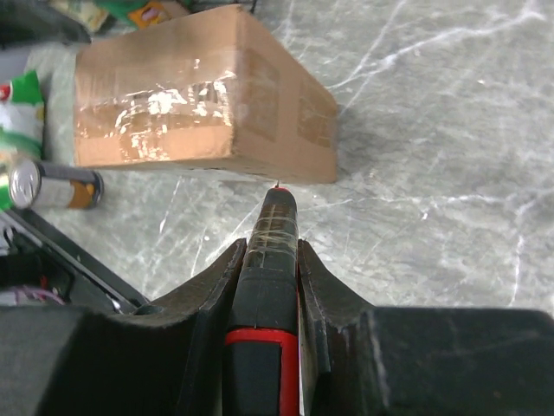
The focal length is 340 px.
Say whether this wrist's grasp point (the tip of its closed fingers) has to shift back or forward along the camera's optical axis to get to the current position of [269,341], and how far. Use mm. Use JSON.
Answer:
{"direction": "back", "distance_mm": 65}

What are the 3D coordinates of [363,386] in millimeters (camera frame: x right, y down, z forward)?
(9, 21, 39)

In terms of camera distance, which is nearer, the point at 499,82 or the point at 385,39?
the point at 499,82

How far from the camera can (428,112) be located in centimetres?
37.6

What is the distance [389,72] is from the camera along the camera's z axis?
396mm

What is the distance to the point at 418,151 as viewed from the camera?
0.377m

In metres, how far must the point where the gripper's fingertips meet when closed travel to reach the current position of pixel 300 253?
0.025

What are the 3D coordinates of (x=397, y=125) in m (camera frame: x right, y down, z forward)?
(0.131, -0.092, 0.389)

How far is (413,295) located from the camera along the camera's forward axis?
0.370 m

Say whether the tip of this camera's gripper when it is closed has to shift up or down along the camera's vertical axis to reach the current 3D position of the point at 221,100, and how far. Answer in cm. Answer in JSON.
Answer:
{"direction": "up", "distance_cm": 8.7}

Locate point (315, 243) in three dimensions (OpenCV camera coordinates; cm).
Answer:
(4.0, 4.6, 42.0)

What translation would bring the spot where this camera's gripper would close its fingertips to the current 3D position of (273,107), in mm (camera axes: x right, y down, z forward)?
(-2, -93, 110)

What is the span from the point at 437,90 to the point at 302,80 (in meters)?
0.165

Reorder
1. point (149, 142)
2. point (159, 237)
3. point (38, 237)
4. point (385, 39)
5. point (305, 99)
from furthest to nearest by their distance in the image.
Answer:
point (38, 237) > point (159, 237) > point (385, 39) > point (305, 99) > point (149, 142)

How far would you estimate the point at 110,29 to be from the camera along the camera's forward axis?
1.987ft

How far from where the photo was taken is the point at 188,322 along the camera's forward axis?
62 millimetres

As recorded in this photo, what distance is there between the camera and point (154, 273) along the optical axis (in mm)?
527

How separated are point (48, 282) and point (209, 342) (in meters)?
0.702

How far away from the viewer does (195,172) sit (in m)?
0.333

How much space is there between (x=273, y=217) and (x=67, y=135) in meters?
0.656

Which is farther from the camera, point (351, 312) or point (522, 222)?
point (522, 222)

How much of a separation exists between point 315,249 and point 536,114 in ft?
0.883

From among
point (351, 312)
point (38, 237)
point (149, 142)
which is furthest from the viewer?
point (38, 237)

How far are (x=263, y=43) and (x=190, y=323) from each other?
22.6 cm

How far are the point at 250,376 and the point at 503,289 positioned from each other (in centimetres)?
34.7

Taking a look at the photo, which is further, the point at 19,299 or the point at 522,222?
the point at 19,299

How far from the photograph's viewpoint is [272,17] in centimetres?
46.7
